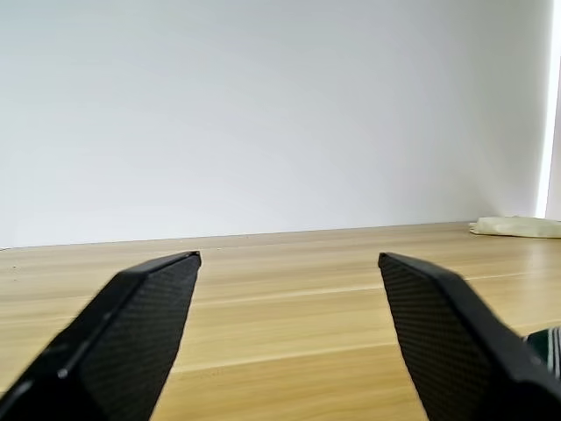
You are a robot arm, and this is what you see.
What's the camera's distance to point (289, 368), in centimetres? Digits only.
19.2

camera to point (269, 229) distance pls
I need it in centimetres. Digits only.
63.6

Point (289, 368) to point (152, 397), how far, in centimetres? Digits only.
14.2

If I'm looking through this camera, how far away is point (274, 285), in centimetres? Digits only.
34.6

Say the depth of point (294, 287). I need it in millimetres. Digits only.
339

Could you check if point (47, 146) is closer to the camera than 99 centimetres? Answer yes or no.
yes

